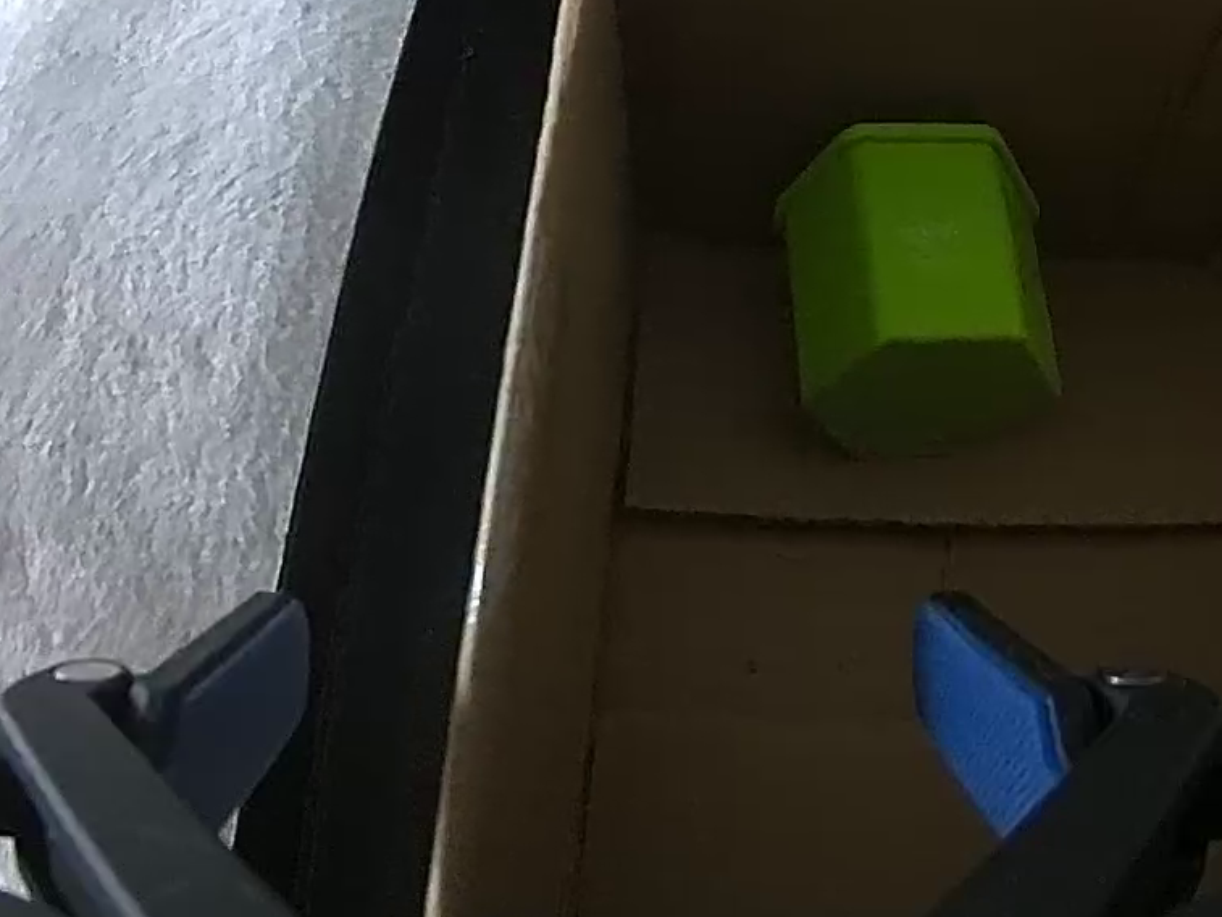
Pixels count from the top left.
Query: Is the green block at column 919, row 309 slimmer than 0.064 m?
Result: Yes
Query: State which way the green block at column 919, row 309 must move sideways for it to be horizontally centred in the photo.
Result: Left
